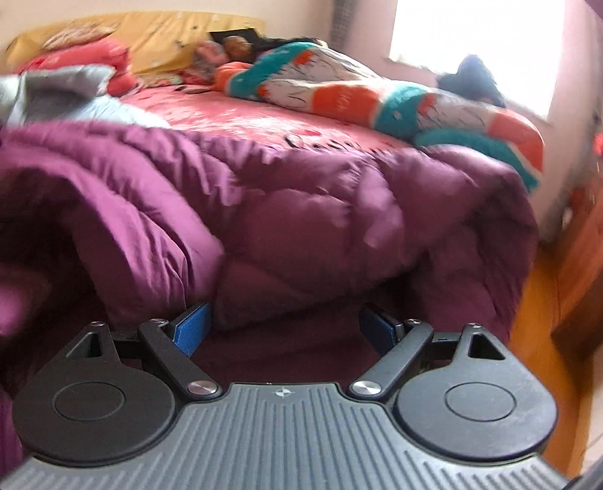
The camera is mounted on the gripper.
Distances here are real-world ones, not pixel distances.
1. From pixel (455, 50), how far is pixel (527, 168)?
164 centimeters
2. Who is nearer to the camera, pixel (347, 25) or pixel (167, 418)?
pixel (167, 418)
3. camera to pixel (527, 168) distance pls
42 centimeters
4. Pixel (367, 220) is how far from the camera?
15 centimeters
